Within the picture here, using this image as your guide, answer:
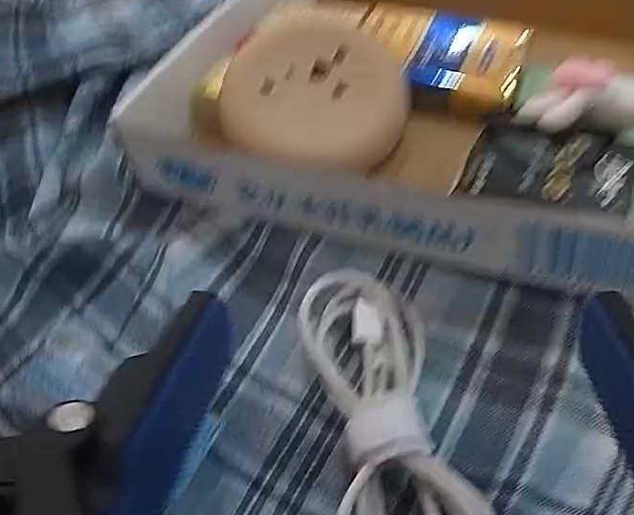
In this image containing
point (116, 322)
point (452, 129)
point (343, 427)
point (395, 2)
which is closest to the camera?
point (343, 427)

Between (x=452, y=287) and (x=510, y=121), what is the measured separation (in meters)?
0.07

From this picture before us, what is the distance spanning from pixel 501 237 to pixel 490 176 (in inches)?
1.10

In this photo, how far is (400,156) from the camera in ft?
0.81

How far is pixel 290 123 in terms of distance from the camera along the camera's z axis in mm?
234

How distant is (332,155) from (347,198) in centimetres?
3.7

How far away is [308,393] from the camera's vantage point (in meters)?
0.19

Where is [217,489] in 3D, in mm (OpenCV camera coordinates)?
(-34, 77, 179)

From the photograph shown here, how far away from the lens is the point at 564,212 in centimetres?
16.1

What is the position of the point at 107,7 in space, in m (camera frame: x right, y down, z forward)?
(-0.144, -0.157, 0.343)

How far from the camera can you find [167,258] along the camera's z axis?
23.3 cm

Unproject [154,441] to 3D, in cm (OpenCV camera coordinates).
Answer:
(-2.4, 2.8, 8.1)

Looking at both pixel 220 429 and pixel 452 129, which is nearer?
pixel 220 429

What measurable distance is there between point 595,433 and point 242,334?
0.421 feet

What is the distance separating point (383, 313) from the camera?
0.20 meters

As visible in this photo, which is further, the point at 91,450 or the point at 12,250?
the point at 12,250

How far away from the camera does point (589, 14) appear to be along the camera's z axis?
10.76 inches

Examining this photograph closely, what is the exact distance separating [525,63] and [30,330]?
27.3 cm

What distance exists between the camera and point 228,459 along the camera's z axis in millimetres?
186

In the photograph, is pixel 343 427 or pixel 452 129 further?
pixel 452 129

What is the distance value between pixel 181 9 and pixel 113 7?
0.165 feet

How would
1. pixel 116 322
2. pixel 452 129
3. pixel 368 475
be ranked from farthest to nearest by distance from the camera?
pixel 452 129, pixel 116 322, pixel 368 475

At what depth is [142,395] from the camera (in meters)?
0.09
